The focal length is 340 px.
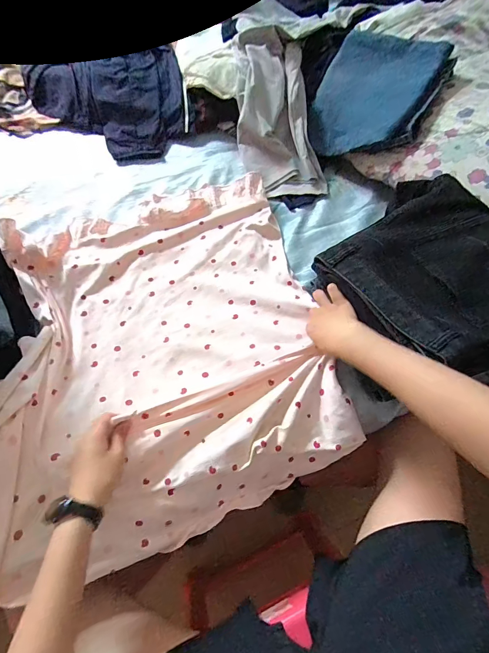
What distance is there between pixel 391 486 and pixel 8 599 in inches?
19.53

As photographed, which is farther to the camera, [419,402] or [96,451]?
[96,451]

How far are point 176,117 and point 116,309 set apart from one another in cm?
47.4

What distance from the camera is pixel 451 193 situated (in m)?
0.534

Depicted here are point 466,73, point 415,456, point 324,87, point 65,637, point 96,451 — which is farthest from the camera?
point 324,87

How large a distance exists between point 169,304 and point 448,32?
733 mm

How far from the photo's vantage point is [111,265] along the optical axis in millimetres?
599

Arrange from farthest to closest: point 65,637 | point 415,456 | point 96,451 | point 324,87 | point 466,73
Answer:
point 324,87 > point 466,73 > point 415,456 > point 96,451 > point 65,637

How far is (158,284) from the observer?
590mm

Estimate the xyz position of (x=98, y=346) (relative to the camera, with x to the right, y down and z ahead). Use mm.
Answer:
(-229, 31, 539)

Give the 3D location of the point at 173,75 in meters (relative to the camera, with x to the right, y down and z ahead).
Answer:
(-0.162, -0.572, 0.782)

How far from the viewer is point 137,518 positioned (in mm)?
444

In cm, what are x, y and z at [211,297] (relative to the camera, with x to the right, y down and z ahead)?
(-5.6, -4.8, 58.2)

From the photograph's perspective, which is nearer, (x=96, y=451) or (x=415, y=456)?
(x=96, y=451)

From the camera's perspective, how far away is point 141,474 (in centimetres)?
45.2

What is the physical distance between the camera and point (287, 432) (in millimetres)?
487

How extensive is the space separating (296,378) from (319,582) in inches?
10.90

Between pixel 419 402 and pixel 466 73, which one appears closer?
pixel 419 402

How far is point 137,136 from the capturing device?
0.739 m

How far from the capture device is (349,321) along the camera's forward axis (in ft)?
1.456

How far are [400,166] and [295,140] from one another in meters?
0.219

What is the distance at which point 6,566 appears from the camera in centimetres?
37.2

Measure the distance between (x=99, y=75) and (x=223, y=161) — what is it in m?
0.334
